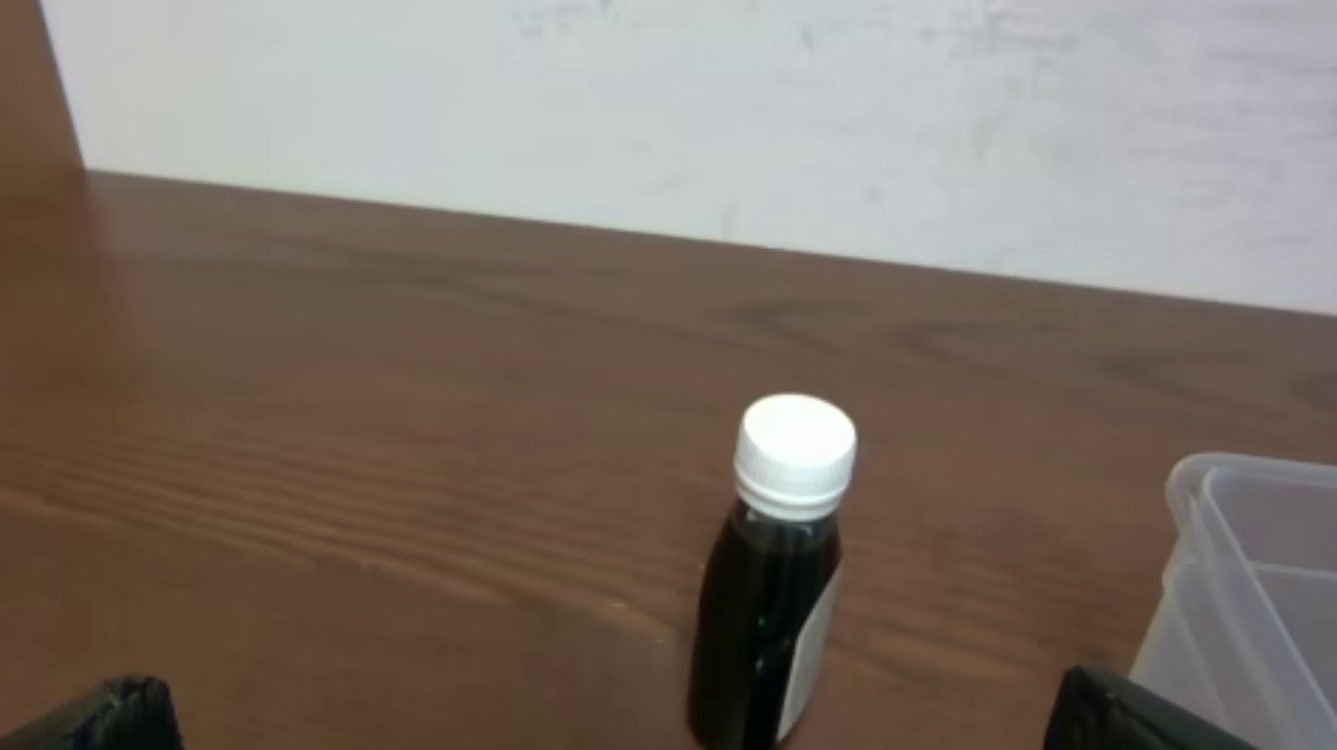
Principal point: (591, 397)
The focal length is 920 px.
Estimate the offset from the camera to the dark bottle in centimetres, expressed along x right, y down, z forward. (4.7, 4.1, 23.8)
